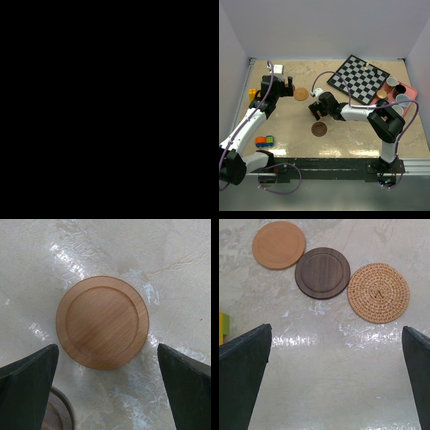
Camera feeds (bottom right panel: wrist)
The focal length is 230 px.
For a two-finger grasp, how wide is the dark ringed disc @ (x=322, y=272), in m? I'd estimate 0.089 m.
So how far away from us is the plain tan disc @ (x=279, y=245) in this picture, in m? 0.376 m.
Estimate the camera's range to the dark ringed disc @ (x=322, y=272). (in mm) Around 363 mm.
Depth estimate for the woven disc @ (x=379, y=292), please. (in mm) Close to 355 mm.
